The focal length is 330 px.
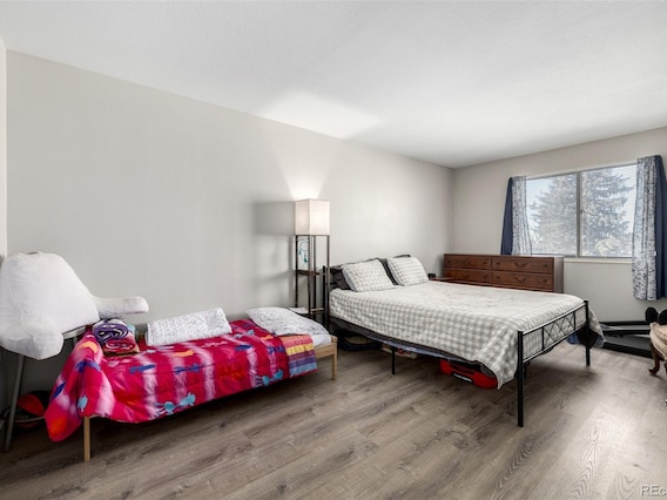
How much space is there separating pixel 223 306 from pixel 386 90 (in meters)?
2.49

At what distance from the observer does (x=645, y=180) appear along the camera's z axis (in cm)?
373

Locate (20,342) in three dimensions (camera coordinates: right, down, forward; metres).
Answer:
(-1.56, 0.46, 1.67)

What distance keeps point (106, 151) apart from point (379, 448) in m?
2.90

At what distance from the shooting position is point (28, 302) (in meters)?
1.87

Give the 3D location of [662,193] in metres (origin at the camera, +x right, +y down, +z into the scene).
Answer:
(3.75, -0.65, 3.63)

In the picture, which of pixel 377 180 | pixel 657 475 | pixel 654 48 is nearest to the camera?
pixel 657 475

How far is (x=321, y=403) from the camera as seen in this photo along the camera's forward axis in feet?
7.86

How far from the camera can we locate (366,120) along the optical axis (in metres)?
3.46

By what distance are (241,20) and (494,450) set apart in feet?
9.46

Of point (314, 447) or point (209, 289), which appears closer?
point (314, 447)

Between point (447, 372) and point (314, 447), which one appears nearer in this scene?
point (314, 447)

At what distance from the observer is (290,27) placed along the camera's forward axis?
6.58 ft

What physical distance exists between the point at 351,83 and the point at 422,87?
591mm

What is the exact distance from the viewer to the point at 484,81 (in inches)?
103

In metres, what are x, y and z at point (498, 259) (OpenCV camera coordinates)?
(2.38, 0.14, 4.65)

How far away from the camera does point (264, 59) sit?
2.35 metres

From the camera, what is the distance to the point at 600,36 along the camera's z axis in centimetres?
204

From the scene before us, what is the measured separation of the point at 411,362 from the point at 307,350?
1.22 meters

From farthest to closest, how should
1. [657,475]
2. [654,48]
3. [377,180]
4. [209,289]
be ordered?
1. [377,180]
2. [209,289]
3. [654,48]
4. [657,475]

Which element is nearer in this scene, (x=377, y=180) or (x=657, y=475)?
(x=657, y=475)

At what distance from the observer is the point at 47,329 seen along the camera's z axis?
5.64ft

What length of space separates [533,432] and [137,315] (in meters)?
3.02
